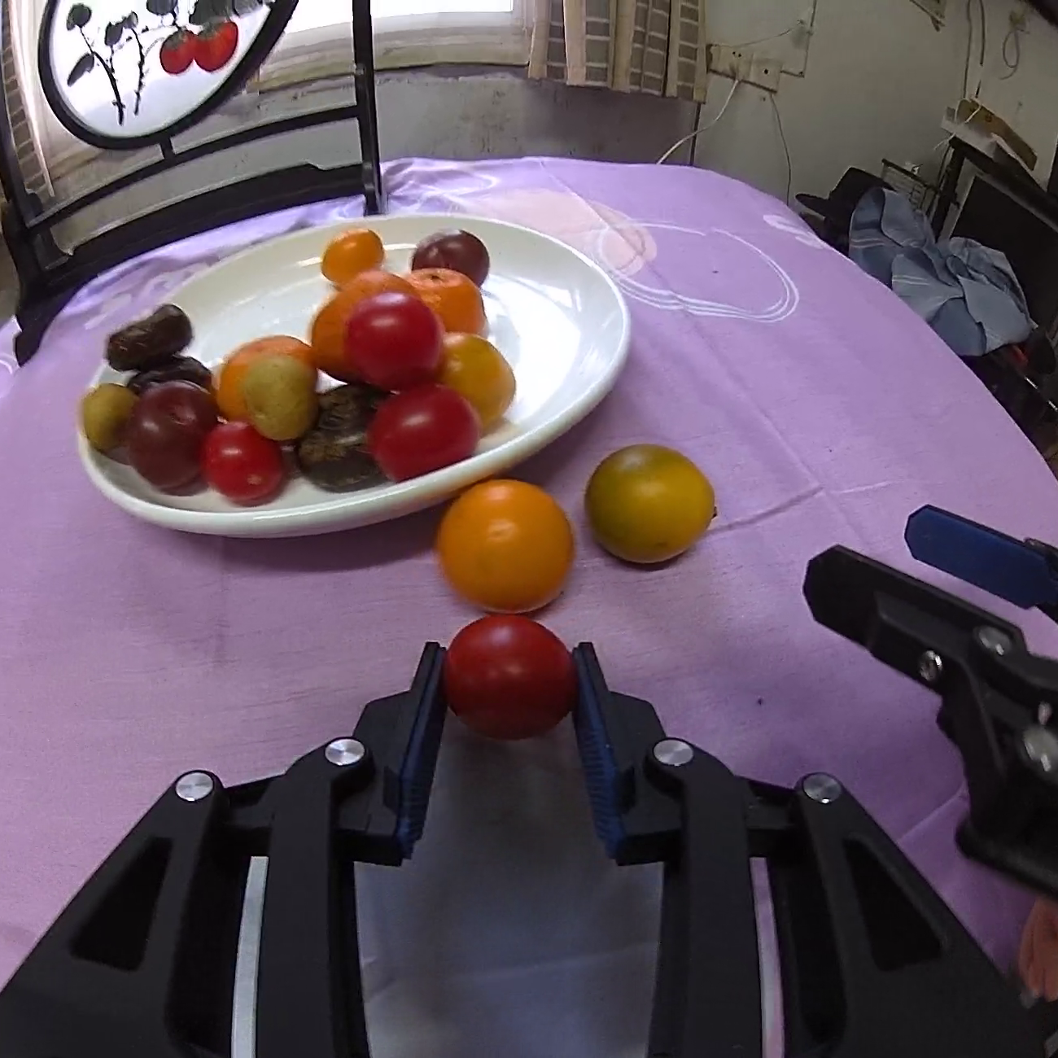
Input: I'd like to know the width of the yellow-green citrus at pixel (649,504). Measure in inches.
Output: 1.5
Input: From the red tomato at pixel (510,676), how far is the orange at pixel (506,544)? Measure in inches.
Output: 1.5
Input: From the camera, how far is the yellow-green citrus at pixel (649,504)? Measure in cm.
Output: 14.2
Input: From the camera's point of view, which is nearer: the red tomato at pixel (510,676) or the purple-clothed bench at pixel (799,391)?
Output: red tomato
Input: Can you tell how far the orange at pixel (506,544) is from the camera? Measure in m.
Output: 0.129
